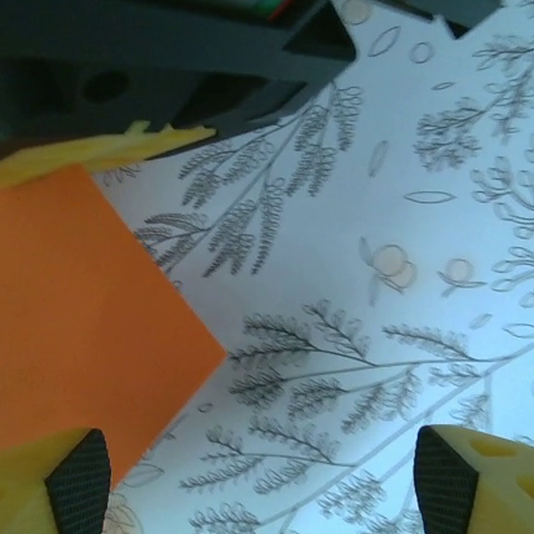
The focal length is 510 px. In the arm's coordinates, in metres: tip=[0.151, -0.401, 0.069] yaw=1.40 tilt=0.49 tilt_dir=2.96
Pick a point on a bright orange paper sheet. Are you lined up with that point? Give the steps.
Bright orange paper sheet: pixel (4, 335)
Spot straight below the gripper: (259, 388)
Gap right in the picture ≈ -0.069 m
Gap up in the picture ≈ 0.019 m
Picture right, in the arm's axes = (cos(yaw), sin(yaw)) = (cos(1.40), sin(1.40)) = (0.170, 0.985)
Picture up, in the arm's axes = (-sin(yaw), cos(yaw)) = (-0.985, 0.170)
Move = gap right * picture right + gap up * picture up = -0.069 * (0.170, 0.985) + 0.019 * (-0.985, 0.170) = (-0.030, -0.065) m
New position = tip + move = (0.151, -0.401) + (-0.030, -0.065) = (0.121, -0.466) m
Distance to move = sqrt((-0.030)^2 + (-0.065)^2) = 0.072 m
Lined up (within 0.02 m)? 0.072 >= 0.02, so no
